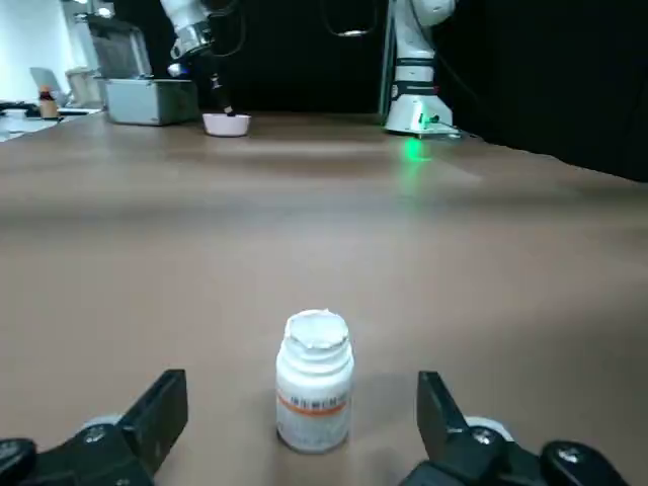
Q: For a two-finger grasp, how wide is the small white bottle seen at [315, 396]? Report lengths in inches.
A: 1.3
Q: What distance separates the brown tabletop seen at [133, 274] from the camera? Report lengths in inches.
A: 12.3
Q: Tell me the distance from the viewpoint to the small white bottle seen at [315, 396]. Report lengths in inches.
A: 6.2
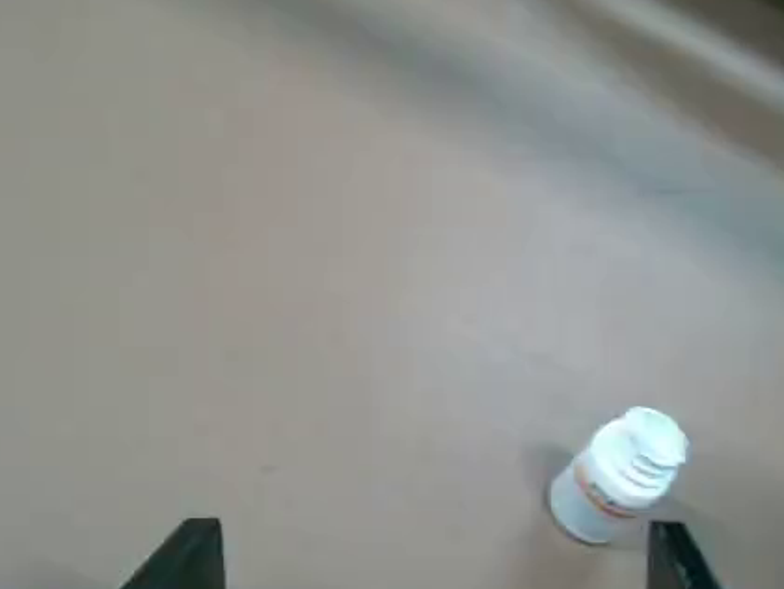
Q: For a two-finger grasp, how wide is the vitamin box seen at [621, 476]? Report lengths in inches.
A: 1.3
Q: What distance separates the vitamin box seen at [621, 476] from the camera? Report lengths in inches.
A: 10.6
